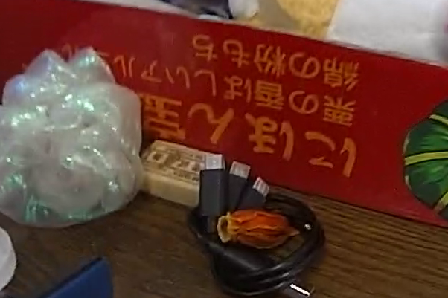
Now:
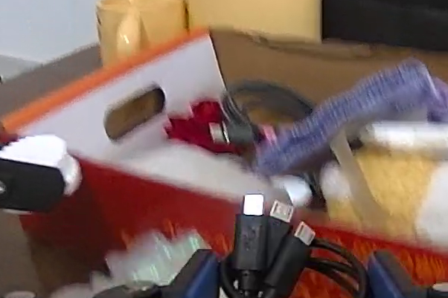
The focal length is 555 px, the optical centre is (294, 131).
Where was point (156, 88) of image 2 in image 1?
out of view
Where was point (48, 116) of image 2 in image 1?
out of view
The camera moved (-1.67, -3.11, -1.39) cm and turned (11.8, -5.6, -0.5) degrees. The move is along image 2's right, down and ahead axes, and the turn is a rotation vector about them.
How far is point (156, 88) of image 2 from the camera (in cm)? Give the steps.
In image 1: out of view, so can't triangulate
Estimated depth ≈ 39.8 cm
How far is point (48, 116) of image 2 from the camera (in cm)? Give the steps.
In image 1: out of view, so can't triangulate
Estimated depth ≈ 30.5 cm
